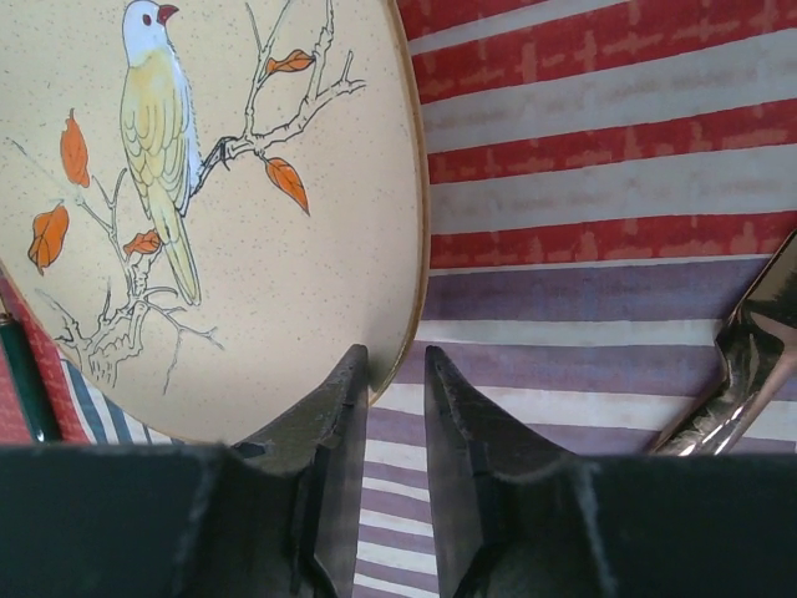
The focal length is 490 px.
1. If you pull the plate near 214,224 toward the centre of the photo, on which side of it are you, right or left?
right
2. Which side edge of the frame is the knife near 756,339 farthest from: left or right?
left
